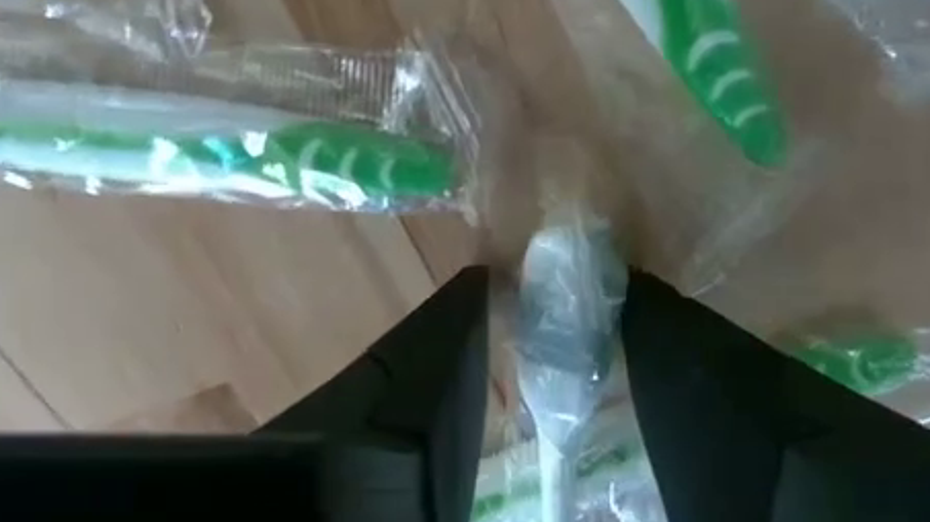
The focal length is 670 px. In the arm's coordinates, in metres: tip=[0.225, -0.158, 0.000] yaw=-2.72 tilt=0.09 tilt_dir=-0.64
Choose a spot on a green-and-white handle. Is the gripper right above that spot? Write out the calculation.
Green-and-white handle: pixel (610, 461)
Spot straight below the gripper: (560, 312)
Error right in the picture: about 0.008 m
Error up in the picture: about -0.022 m
Picture right, in the arm's axes = (cos(yaw), sin(yaw)) = (cos(-2.72), sin(-2.72)) = (-0.912, -0.409)
Picture up, in the arm's axes = (-sin(yaw), cos(yaw)) = (0.409, -0.912)
Move = error right * picture right + error up * picture up = 0.008 * (-0.912, -0.409) + (-0.022) * (0.409, -0.912) = (-0.016, 0.017) m
New position = tip + move = (0.225, -0.158) + (-0.016, 0.017) = (0.209, -0.141) m
Length of the move = sqrt((-0.016)^2 + 0.017^2) = 0.023 m
Lined up (within 0.02 m)? 0.023 >= 0.02, so no
